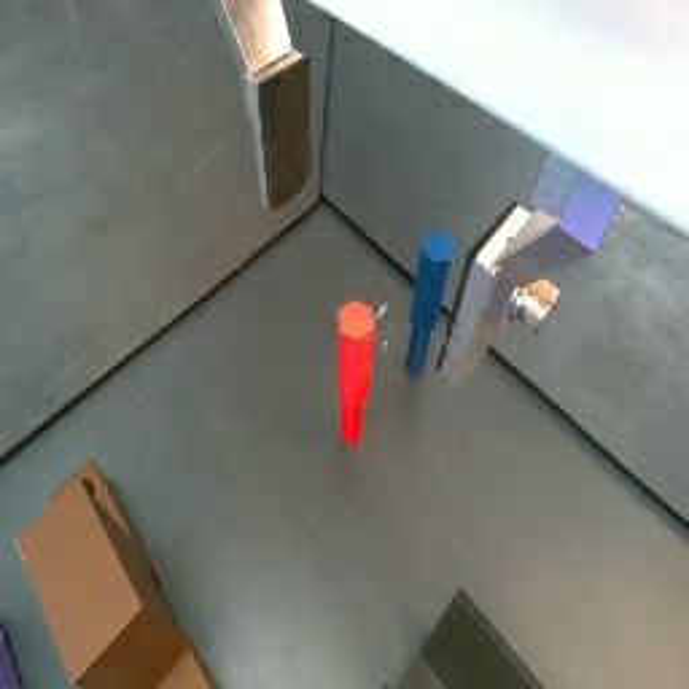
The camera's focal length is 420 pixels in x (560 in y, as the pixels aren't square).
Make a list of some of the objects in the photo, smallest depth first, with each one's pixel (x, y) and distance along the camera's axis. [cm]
- purple block: [588, 213]; 8.8 cm
- brown block: [109, 617]; 16.9 cm

